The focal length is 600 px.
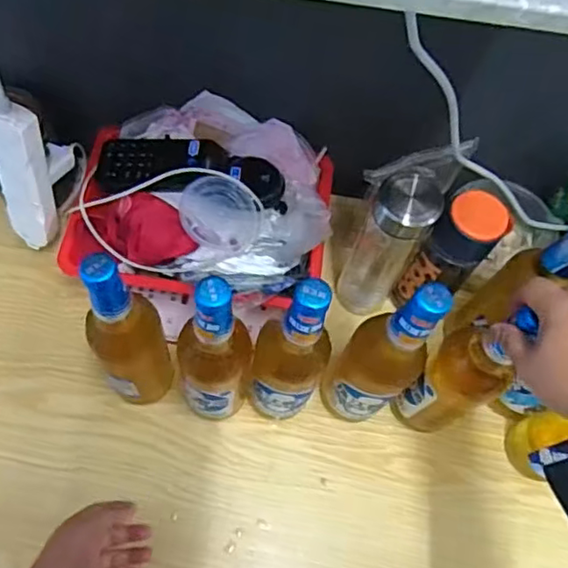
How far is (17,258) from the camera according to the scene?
73.5cm

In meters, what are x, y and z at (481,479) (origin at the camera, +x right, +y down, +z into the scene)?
(0.216, 0.214, 0.673)

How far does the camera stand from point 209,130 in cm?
73.5

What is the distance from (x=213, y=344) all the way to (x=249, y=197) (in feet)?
0.777

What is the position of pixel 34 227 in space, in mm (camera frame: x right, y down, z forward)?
(-293, -67, 679)

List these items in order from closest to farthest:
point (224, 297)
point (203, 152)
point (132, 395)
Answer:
1. point (224, 297)
2. point (132, 395)
3. point (203, 152)

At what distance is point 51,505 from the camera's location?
626mm

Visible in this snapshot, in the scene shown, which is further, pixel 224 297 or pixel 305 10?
pixel 305 10

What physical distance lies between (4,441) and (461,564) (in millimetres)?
515

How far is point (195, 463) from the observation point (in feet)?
2.162

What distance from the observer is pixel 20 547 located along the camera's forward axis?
605mm

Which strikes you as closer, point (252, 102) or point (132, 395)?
point (132, 395)

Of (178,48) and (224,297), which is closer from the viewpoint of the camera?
(224,297)

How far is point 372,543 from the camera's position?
2.124 feet

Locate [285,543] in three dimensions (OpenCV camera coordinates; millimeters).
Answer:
(0, 281, 643)

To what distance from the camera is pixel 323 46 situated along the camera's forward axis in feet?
2.368

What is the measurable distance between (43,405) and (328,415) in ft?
1.086

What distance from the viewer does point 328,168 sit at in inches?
29.67

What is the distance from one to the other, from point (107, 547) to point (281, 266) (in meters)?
0.350

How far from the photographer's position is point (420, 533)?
0.655 m

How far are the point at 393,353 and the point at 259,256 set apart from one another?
0.200 meters

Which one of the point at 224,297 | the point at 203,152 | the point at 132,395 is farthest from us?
the point at 203,152

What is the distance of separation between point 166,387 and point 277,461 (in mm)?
151
